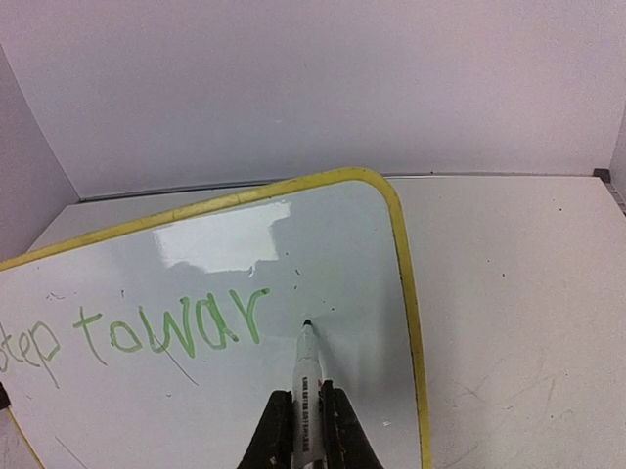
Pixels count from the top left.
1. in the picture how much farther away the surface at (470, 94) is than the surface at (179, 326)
0.250 metres.
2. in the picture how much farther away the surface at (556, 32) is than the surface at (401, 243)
0.158 metres.
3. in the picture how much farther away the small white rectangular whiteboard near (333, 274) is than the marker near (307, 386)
0.045 metres.
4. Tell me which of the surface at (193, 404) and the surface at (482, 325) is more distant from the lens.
The surface at (482, 325).
